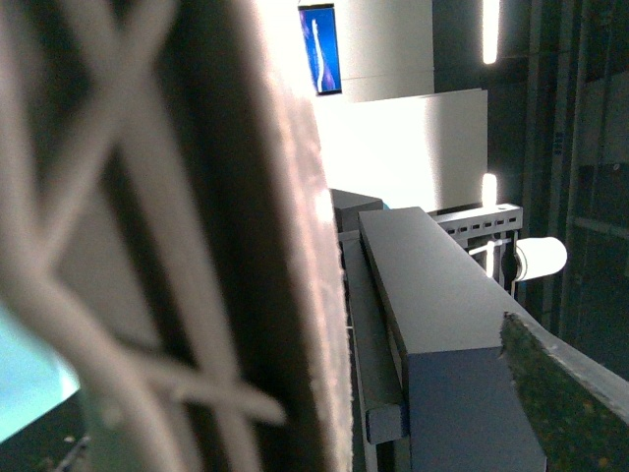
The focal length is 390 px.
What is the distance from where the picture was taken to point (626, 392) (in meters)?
0.068

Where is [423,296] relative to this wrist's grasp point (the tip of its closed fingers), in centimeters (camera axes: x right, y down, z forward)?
(8.8, 2.9, 24.5)

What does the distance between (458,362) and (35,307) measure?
0.266 m

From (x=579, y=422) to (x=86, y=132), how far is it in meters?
0.095

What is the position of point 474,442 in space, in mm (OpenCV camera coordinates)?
(118, 148, 286)

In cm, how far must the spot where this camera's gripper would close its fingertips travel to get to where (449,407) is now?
21.9

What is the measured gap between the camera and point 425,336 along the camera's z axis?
0.932 ft

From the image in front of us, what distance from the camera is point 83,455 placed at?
0.210 feet

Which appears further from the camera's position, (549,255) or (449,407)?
(549,255)

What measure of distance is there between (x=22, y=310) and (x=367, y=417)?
0.270 metres

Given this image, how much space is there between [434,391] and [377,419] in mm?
45

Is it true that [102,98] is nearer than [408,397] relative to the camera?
Yes

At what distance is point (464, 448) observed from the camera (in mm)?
287

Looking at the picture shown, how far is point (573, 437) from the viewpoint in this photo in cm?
7.4

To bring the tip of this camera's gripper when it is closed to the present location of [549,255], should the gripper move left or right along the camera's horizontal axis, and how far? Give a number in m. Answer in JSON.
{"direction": "right", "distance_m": 0.462}

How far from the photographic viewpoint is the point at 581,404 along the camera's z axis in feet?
0.236

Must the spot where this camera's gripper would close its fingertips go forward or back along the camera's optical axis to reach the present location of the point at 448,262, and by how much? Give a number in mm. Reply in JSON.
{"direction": "forward", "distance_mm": 313}

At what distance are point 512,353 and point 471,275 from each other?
0.994 feet

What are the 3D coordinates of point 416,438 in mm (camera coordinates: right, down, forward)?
(74, 143, 281)

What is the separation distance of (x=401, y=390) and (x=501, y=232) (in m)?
0.581

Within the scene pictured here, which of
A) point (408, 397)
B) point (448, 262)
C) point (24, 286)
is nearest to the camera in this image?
point (24, 286)

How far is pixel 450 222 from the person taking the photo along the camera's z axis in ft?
2.466

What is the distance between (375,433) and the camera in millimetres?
279

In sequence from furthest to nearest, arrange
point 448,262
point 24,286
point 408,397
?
point 448,262 > point 408,397 > point 24,286

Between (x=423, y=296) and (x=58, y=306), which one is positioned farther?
(x=423, y=296)

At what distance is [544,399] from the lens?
0.266ft

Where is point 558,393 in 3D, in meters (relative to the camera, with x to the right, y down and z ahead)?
(0.049, 0.031, 0.077)
